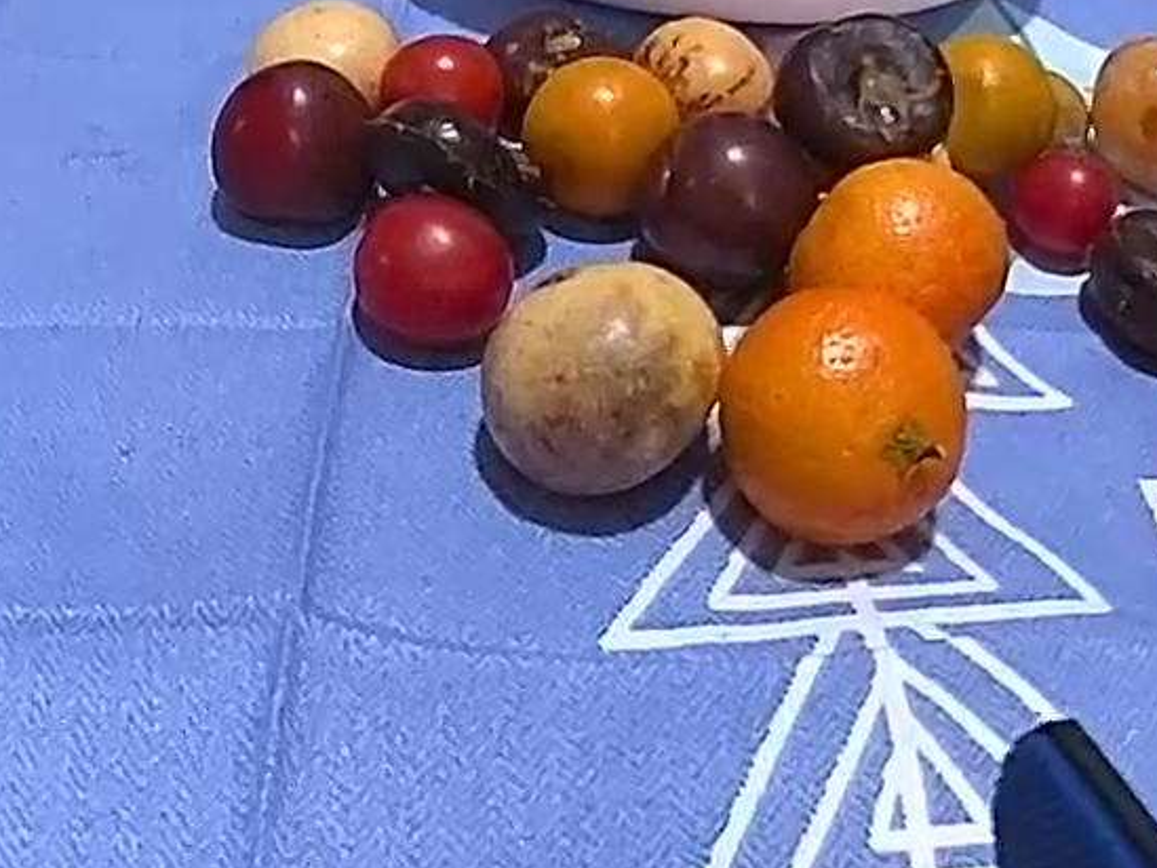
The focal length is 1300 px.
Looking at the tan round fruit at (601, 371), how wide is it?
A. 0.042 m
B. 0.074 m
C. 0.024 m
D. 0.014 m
A.
